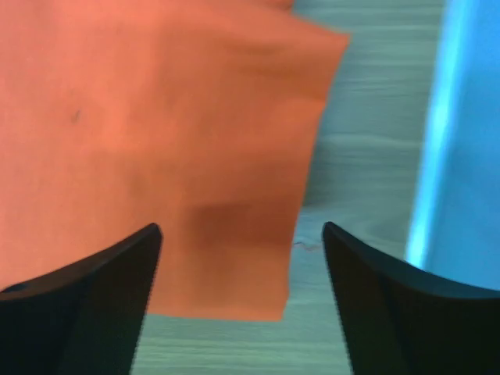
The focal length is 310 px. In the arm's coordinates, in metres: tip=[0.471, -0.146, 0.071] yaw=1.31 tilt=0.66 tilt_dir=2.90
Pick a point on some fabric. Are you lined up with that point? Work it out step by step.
Fabric: at (170, 113)
Where the gripper would land if it went straight down: (244, 204)
Gap right in the picture ≈ -0.044 m
Gap up in the picture ≈ 0.057 m
Picture right, in the arm's axes = (cos(yaw), sin(yaw)) = (cos(1.31), sin(1.31)) = (0.258, 0.966)
Picture up, in the arm's axes = (-sin(yaw), cos(yaw)) = (-0.966, 0.258)
Move = gap right × picture right + gap up × picture up = -0.044 × (0.258, 0.966) + 0.057 × (-0.966, 0.258) = (-0.066, -0.028) m
New position = tip + move = (0.471, -0.146) + (-0.066, -0.028) = (0.405, -0.174) m
Length of the move = √((-0.066)² + (-0.028)²) = 0.072 m
Lined up (within 0.02 m)? 0.072 ≥ 0.02, so no
